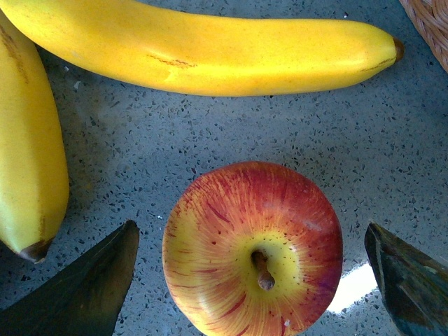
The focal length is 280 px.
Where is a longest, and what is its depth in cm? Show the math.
Location: (129, 41)
Endpoints: (23, 34), (385, 68)
Apparent size = sqrt((385 - 23)^2 + (68 - 34)^2) = 364 px
Real size ≈ 17.4 cm
Distance = focal length * real size / apparent size = 280 * 17.4 / 364 = 13.4 cm
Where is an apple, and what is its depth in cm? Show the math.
Location: (253, 246)
Endpoints: (162, 248), (341, 248)
Apparent size = 341 - 162 = 179 px
Real size ≈ 6.6 cm
Distance = focal length * real size / apparent size = 280 * 6.6 / 179 = 10.3 cm
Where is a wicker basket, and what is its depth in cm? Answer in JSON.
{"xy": [428, 14], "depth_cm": 18.5}
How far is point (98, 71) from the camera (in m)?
0.13
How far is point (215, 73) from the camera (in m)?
0.14
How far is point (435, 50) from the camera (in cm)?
19.1
